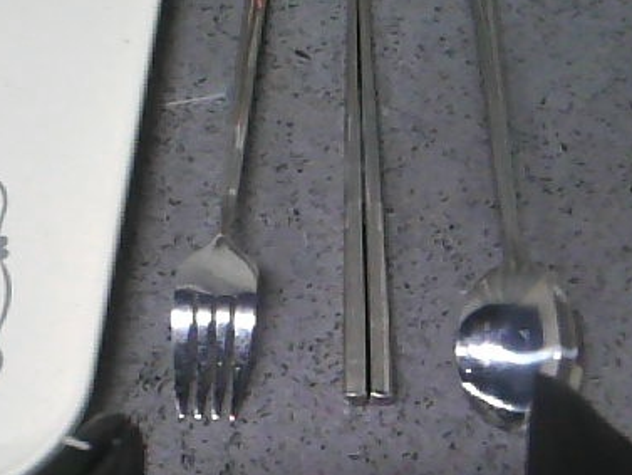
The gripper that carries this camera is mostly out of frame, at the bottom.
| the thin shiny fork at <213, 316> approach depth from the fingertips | 119mm |
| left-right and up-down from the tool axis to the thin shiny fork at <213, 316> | left: 36mm, then down: 33mm |
